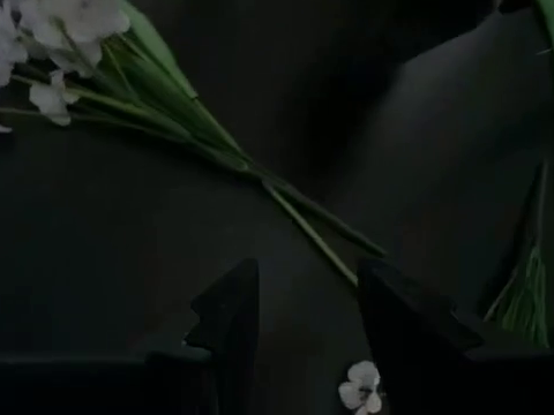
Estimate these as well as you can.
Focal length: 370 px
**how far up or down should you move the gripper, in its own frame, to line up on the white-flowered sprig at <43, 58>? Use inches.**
It's 2.7 inches up.

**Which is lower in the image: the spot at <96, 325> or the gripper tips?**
In the image, the spot at <96, 325> appears lower than the gripper tips.

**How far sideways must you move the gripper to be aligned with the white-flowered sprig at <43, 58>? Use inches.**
From here, 6.8 inches left.

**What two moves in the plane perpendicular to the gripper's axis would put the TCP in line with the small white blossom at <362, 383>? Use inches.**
The gripper should go 1.8 inches right and 5.1 inches down.

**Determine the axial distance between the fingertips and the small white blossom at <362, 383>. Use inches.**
Something like 3.5 inches.

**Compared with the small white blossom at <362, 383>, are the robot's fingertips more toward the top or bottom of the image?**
The robot's fingertips are nearer the top of the image than the small white blossom at <362, 383>.

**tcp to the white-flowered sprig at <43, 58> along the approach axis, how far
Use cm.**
Around 18.0 centimeters forward.

